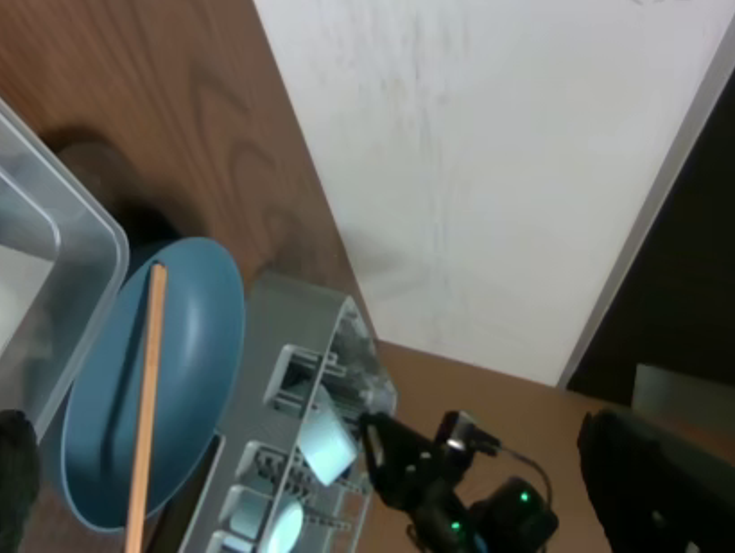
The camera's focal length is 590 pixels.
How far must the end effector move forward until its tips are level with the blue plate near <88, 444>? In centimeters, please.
22.8 centimeters

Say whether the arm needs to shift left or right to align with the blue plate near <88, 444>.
Left

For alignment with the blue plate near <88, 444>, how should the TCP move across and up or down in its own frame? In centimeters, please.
Left by 15.2 centimeters, down by 24.0 centimeters

